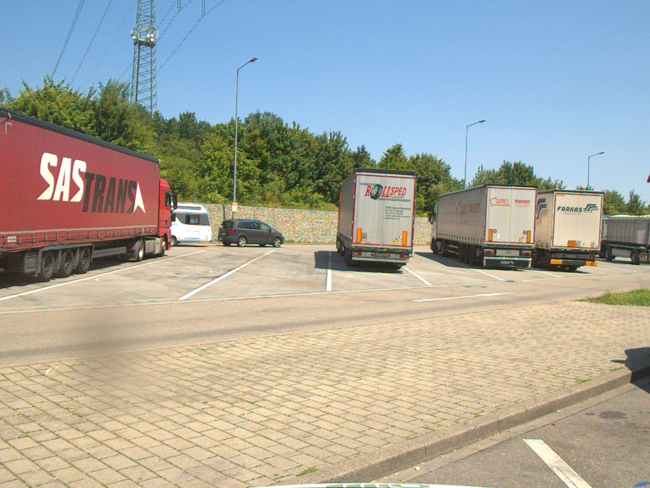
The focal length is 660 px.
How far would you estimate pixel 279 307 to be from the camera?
46.4ft

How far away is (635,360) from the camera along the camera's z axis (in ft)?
26.5

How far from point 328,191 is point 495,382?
53.0 meters

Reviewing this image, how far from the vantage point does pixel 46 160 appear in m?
17.2

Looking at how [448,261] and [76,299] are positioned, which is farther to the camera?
[448,261]

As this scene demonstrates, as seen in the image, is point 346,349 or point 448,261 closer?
point 346,349

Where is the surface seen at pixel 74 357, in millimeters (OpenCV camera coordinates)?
(-3012, 1296, 7978)

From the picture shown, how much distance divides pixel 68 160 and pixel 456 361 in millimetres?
14481

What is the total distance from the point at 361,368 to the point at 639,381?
10.4 ft

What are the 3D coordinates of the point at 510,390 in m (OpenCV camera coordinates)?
(1.82, 1.37, 6.41)

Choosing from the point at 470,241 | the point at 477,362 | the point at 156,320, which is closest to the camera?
the point at 477,362

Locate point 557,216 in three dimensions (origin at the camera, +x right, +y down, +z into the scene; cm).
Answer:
(1172, -130, 3281)

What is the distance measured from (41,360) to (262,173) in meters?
48.3

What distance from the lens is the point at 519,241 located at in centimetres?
3189

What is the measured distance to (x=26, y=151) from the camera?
16.1 meters

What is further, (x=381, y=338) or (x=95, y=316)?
(x=95, y=316)

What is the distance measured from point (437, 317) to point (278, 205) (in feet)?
138

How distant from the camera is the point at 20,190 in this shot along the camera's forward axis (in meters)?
15.9

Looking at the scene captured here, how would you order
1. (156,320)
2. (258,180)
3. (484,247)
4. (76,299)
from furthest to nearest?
(258,180)
(484,247)
(76,299)
(156,320)

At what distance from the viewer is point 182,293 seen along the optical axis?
17.0 metres

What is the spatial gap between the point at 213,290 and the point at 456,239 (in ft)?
77.4

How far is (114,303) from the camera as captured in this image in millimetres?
14453

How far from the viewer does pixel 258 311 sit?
519 inches
